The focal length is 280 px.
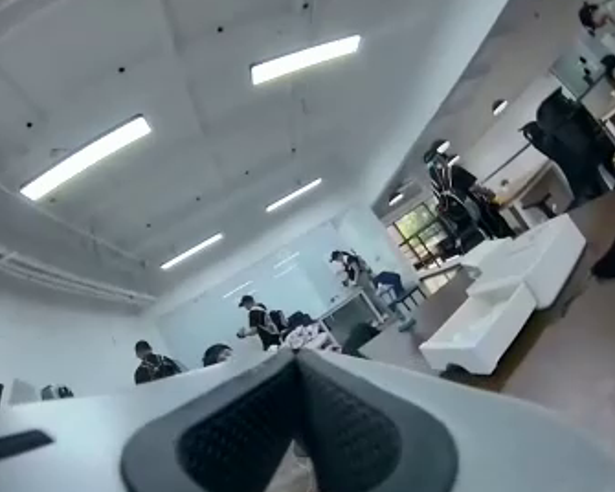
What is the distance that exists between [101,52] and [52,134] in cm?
107.7

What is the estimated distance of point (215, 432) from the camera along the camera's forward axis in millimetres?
77

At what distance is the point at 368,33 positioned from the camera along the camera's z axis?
3.135 metres

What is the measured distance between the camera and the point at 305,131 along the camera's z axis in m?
4.818

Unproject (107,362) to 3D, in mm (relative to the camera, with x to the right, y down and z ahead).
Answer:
(-2984, 1852, 3514)

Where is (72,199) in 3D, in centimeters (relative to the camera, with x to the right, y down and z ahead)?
(-325.2, -57.0, 305.8)

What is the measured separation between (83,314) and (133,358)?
113.8 centimetres

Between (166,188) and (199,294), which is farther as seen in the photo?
(199,294)

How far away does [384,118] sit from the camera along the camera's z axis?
4.072m

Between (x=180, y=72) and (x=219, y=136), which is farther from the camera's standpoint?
(x=219, y=136)

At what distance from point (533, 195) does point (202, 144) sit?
402.5cm

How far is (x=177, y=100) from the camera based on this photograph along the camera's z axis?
2.760m

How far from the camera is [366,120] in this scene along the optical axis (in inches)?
175.45

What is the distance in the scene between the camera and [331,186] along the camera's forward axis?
6.020 meters

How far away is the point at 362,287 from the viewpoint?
4.884 m

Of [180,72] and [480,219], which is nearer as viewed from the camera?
[480,219]

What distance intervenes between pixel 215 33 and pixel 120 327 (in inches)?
192.98

